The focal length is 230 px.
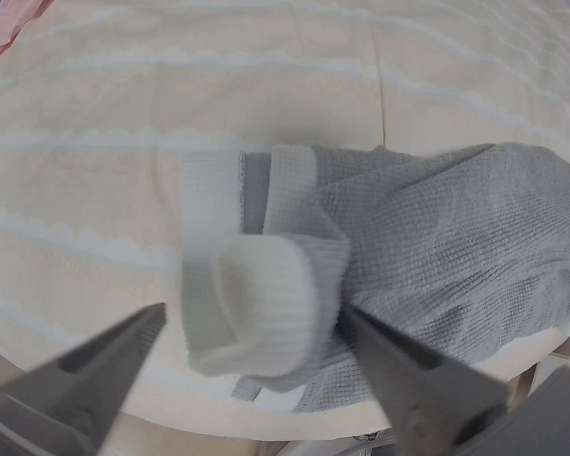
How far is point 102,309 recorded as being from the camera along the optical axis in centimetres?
12.4

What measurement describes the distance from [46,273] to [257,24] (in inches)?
10.65

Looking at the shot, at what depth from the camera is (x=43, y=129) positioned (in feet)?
0.384

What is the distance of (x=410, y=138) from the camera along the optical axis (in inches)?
6.19

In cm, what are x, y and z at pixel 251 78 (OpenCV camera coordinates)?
(-2.2, -10.9, 14.3)

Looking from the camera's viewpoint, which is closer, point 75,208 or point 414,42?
point 75,208

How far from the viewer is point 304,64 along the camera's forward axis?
0.149 m

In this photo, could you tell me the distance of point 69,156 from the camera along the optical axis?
0.122m

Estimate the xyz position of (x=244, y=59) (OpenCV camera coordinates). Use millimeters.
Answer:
(-27, -128, 143)

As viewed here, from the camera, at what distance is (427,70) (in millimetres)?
165

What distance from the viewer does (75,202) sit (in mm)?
122

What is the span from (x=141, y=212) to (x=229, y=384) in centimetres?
12.8

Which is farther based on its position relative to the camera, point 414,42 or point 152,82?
point 414,42

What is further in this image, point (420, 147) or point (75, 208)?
point (420, 147)

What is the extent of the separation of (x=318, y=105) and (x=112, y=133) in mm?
154

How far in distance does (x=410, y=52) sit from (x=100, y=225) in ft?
0.982

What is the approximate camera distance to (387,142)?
154mm

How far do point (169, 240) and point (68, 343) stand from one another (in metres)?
0.125

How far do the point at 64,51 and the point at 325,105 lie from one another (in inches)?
10.72

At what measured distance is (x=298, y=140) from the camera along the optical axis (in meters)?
0.145

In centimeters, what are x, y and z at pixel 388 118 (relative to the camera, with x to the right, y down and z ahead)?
(8.2, -8.0, 15.6)
